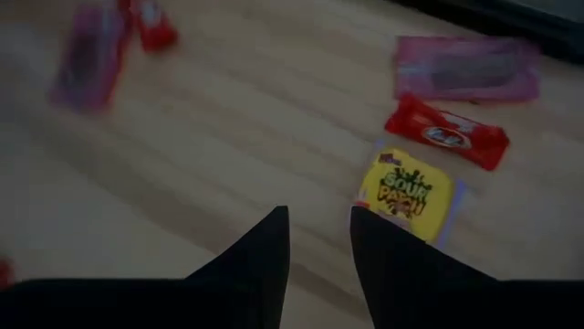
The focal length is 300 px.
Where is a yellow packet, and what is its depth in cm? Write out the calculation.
Location: (408, 194)
Edge pixels: (367, 170), (448, 213)
Size in pixels = sqrt((448 - 367)**2 + (213 - 170)**2) = 92 px
True size ~ 6.9 cm
Depth = focal length * true size / size in pixels = 300 * 6.9 / 92 = 22.5 cm
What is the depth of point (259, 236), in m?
0.077
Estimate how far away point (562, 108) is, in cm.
23.6
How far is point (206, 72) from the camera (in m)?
0.279
